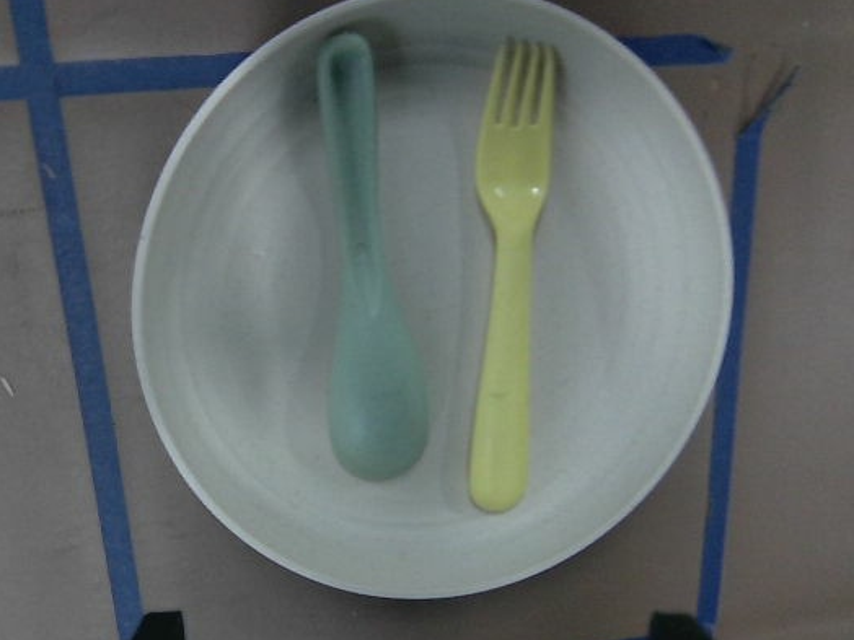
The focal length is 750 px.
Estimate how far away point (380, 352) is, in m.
0.255
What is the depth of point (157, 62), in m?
0.236
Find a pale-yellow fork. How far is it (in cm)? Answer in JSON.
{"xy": [512, 289], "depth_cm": 25.1}
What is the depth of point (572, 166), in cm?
25.3
